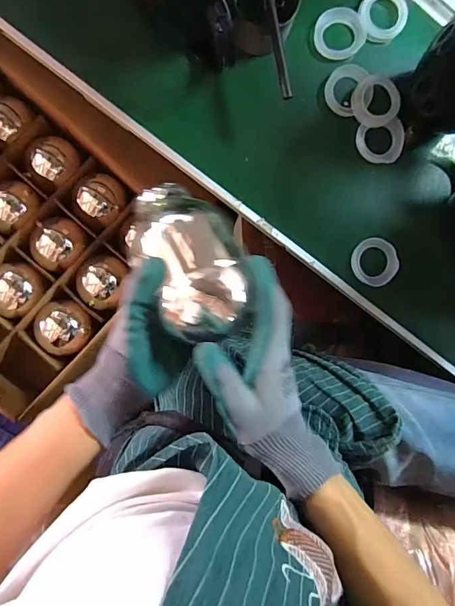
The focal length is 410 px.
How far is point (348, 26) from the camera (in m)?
0.49
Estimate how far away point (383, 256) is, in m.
0.52
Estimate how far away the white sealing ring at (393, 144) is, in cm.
51.2
